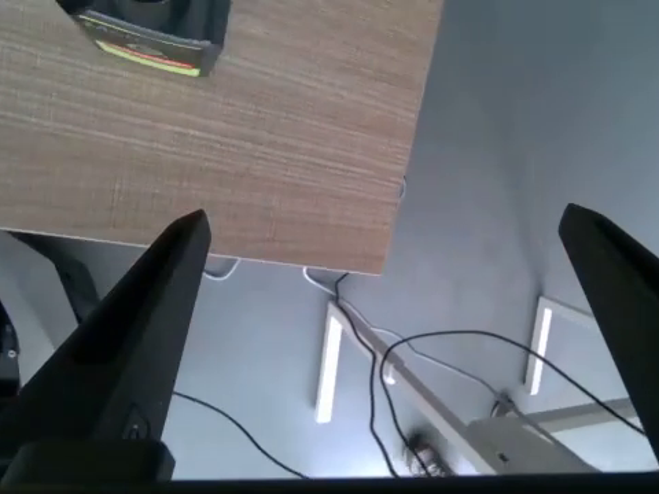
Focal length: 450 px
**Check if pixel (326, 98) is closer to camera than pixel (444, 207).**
yes

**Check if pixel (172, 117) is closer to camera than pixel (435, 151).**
yes

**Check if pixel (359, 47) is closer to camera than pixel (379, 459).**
yes

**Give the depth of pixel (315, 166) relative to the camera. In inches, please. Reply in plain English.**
Roughly 12.4 inches.

